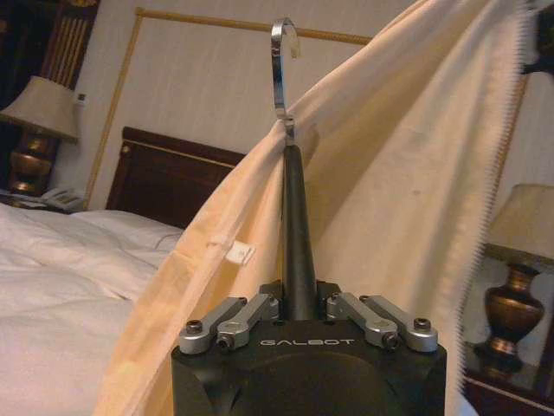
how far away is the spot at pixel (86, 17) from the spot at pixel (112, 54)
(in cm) 38 centimetres.
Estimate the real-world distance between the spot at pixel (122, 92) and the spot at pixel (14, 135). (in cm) 125 centimetres.
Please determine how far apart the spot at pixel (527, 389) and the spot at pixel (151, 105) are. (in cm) 240 centimetres.
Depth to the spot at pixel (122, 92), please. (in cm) 232 centimetres.
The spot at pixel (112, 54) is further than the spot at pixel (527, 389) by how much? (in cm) 122 centimetres.
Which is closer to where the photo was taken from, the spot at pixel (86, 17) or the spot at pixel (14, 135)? The spot at pixel (86, 17).
